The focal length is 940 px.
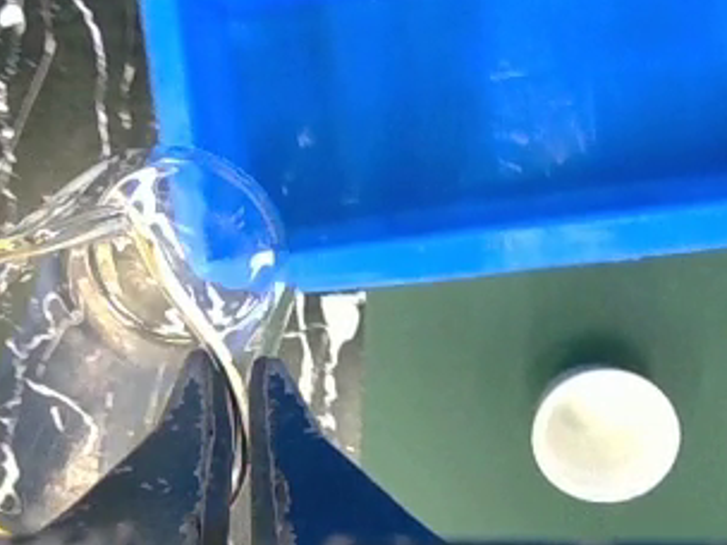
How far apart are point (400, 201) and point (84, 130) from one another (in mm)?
125

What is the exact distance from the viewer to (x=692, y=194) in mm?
295

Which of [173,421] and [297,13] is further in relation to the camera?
[297,13]

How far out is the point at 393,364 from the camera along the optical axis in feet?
1.177

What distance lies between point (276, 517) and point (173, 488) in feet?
0.039

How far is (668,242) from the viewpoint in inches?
10.44

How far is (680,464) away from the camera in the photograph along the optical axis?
35.9 cm

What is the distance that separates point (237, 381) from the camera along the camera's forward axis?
13.1 centimetres

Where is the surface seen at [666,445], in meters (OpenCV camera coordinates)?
(0.097, 0.056, 0.319)

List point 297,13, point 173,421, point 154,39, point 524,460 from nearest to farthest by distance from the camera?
point 173,421
point 154,39
point 297,13
point 524,460

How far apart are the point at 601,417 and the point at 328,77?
0.151 m

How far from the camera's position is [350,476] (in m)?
0.096

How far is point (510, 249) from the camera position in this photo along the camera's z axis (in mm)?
268

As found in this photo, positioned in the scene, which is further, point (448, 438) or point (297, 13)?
point (448, 438)

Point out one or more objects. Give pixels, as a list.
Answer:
- small clear glass beaker (39,376)

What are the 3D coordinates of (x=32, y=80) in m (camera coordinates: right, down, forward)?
(-0.129, -0.075, 0.352)

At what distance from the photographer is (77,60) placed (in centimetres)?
35.0

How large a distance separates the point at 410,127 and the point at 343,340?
84mm
